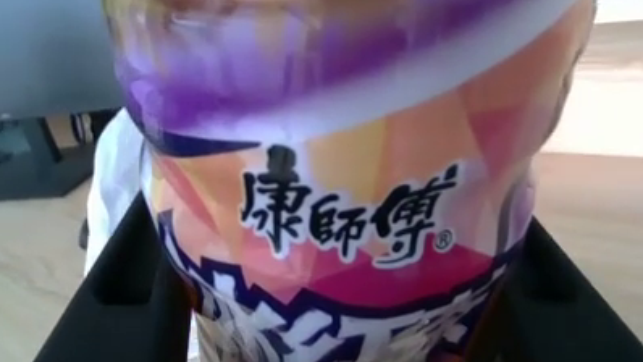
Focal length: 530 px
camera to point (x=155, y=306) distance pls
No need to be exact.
3 inches
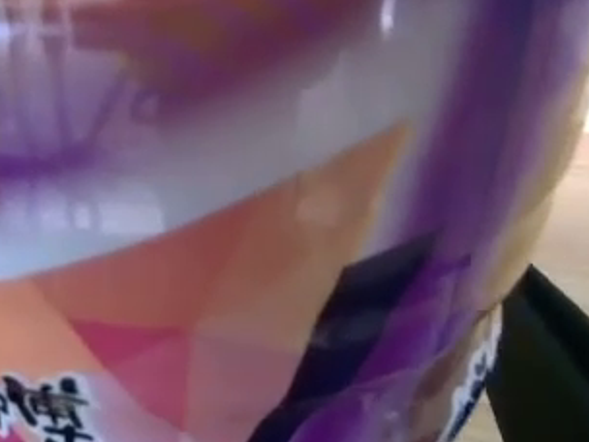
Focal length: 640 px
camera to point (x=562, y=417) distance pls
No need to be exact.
4 inches
